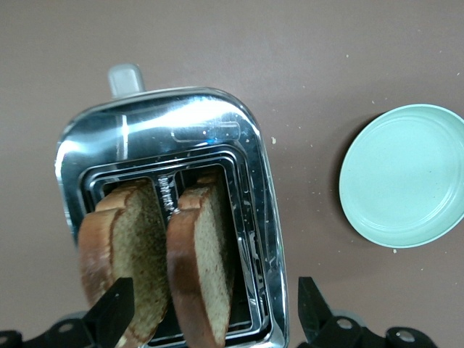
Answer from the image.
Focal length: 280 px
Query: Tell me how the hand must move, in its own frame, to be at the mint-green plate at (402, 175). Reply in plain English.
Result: 24.7 centimetres right, 4.3 centimetres up and 23.6 centimetres forward to reach the mint-green plate at (402, 175).
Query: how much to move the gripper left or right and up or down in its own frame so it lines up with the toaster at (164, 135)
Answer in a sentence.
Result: It's 3.7 centimetres left and 8.7 centimetres up in the gripper's frame.
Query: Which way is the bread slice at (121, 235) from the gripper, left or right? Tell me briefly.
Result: Left, that's it.
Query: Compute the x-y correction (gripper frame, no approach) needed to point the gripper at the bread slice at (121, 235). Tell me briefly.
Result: Shift 6.1 centimetres left and 2.4 centimetres up.
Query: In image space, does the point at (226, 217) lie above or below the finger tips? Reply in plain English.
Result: The point at (226, 217) appears above the finger tips in the photo.
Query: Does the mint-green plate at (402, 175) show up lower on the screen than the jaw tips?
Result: No.
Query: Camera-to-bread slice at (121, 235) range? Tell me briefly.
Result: 17.7 centimetres from the camera.
